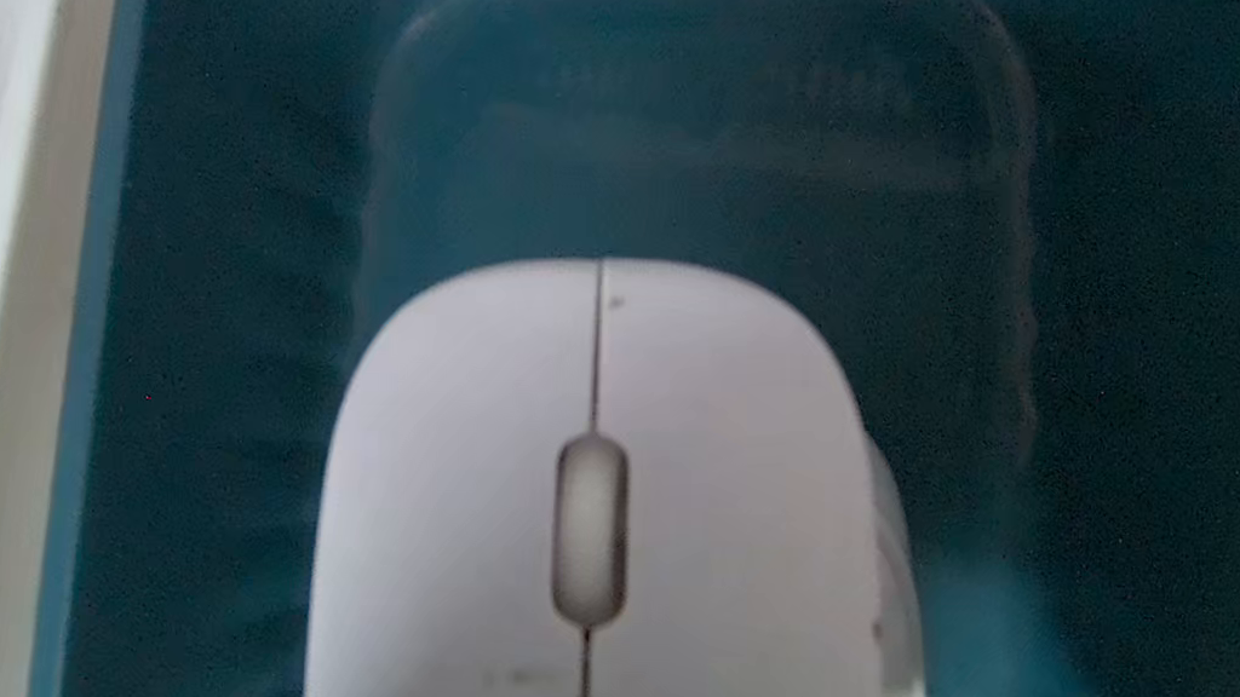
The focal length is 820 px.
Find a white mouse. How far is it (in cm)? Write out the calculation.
Position in the image: (596, 689)
Edge pixels: (308, 665), (879, 665)
Apparent size = 879 − 308 = 571 px
True size ≈ 5.3 cm
Depth = focal length × true size ÷ apparent size = 820 × 5.3 ÷ 571 = 7.6 cm
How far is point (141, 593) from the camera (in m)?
0.12
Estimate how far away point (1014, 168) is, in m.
0.16
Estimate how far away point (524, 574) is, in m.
0.07
